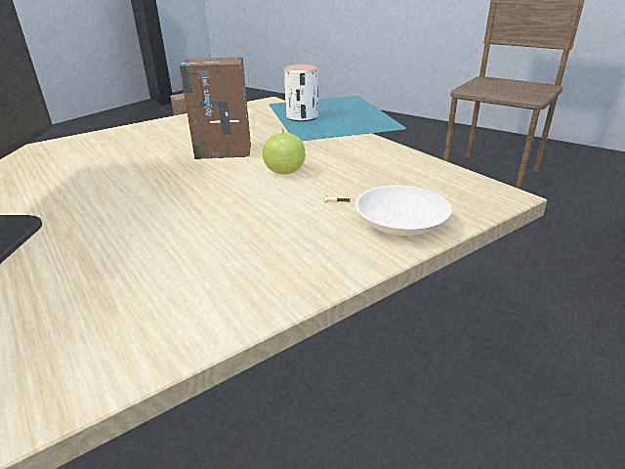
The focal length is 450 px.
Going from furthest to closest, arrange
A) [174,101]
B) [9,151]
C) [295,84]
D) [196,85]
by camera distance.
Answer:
[174,101]
[295,84]
[196,85]
[9,151]

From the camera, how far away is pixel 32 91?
28.49 inches

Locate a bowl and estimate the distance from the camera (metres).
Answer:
[403, 209], 0.646 metres

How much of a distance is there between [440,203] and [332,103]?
614mm

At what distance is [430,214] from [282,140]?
266 mm

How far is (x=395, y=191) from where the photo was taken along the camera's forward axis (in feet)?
2.158

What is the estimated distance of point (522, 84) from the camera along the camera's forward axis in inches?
90.96

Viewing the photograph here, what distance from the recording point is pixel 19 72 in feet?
2.272

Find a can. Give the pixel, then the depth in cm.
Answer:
(301, 92), 98.2 cm

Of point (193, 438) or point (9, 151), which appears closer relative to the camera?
point (9, 151)

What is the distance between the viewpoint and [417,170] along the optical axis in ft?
2.542

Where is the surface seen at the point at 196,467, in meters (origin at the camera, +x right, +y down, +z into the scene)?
(-0.274, 0.551, 1.075)

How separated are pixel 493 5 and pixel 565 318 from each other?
163.3 centimetres

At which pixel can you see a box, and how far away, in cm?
[217, 106], 79.2 cm

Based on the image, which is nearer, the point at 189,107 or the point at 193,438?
the point at 189,107

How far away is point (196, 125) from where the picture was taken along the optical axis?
31.74 inches

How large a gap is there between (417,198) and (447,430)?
2.499 feet

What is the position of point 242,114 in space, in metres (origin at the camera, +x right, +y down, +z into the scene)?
(-0.123, -0.211, 0.802)

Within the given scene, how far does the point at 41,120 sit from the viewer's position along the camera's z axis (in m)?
0.746

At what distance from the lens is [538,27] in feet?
7.296
